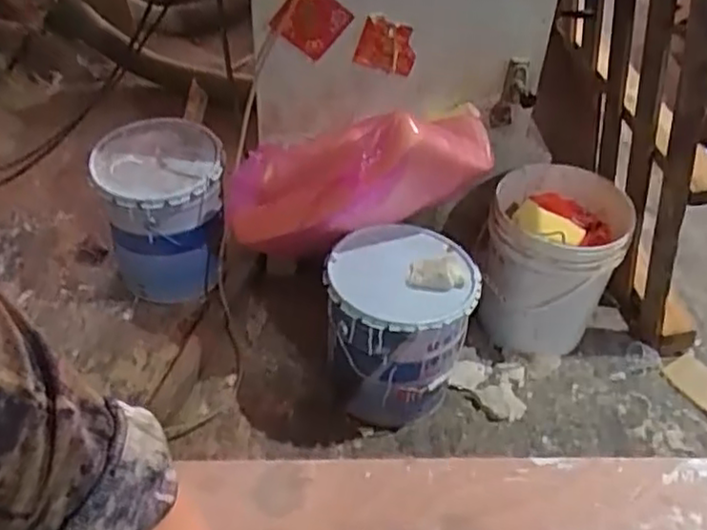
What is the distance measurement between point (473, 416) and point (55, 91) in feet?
6.873

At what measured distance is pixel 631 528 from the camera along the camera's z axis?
57.4 cm

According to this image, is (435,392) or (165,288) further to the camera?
(165,288)

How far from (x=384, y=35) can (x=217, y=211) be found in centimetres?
57.2

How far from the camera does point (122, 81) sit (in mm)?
2695

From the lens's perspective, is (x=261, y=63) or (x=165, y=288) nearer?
(x=261, y=63)

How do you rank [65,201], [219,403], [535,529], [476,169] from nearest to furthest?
1. [535,529]
2. [476,169]
3. [219,403]
4. [65,201]

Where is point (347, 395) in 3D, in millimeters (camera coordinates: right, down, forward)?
(-13, 303, 1604)

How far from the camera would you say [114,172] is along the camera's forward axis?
1611mm

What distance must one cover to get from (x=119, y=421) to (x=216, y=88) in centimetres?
205.5

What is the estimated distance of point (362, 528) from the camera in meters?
0.569

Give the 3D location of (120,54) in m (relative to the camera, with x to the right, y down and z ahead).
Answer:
(-0.912, -0.824, 2.707)

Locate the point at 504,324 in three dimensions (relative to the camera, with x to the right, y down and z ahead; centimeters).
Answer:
(34.4, 13.6, 157.7)

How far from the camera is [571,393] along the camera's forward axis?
61.85 inches

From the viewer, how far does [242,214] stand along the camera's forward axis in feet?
5.276

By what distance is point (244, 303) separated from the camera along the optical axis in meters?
1.731

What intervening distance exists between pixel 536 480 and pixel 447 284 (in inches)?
29.87

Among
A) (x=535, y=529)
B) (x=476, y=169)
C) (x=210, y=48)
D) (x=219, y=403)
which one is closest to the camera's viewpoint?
(x=535, y=529)

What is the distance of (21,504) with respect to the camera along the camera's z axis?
10.77 inches

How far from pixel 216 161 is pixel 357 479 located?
3.749ft

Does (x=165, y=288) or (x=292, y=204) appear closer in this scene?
(x=292, y=204)

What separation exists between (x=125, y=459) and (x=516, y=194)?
142.3 centimetres

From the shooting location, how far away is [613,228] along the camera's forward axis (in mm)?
1560
